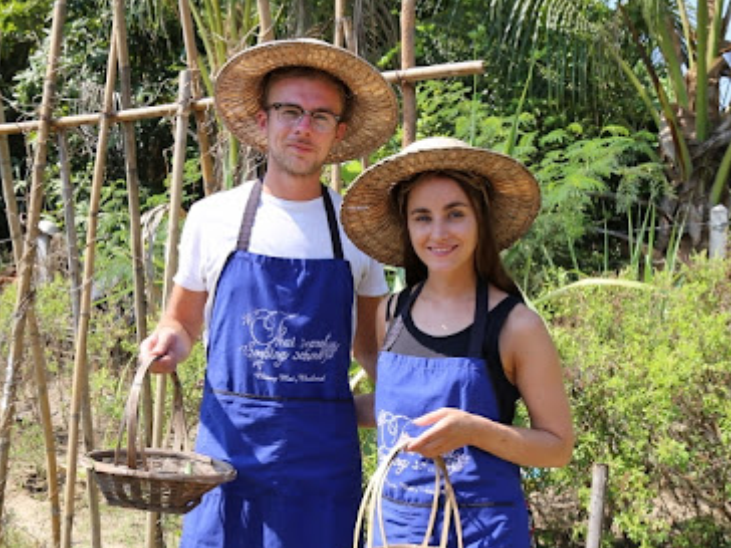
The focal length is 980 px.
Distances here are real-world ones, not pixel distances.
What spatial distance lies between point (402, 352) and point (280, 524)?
50cm

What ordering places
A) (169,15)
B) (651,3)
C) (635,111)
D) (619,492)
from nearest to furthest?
(619,492) → (651,3) → (635,111) → (169,15)

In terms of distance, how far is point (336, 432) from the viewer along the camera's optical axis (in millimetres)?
2260

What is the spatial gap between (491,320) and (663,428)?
1797 millimetres

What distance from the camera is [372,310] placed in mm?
2416

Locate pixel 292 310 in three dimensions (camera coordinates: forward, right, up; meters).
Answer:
(2.25, -0.17, -0.08)

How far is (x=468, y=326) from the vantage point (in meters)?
2.03

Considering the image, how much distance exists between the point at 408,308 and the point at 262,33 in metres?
1.19

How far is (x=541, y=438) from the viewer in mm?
1945

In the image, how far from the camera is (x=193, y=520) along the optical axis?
2.26 m

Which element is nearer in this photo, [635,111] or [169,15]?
[635,111]

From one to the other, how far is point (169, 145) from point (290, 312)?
9.78m

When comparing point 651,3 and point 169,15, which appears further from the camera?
point 169,15

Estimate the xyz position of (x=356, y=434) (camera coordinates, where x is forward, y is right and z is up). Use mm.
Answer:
(2310, -21, -382)

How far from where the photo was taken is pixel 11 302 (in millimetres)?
6276

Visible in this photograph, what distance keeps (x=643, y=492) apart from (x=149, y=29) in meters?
8.85

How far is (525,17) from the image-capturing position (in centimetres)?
837

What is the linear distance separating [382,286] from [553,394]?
60cm

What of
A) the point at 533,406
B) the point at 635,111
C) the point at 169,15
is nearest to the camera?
the point at 533,406

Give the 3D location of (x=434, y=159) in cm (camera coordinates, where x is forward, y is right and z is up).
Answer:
(208, 15, 24)

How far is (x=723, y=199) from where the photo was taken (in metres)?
7.65

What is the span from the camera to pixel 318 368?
88.6 inches

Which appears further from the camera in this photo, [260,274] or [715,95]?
[715,95]
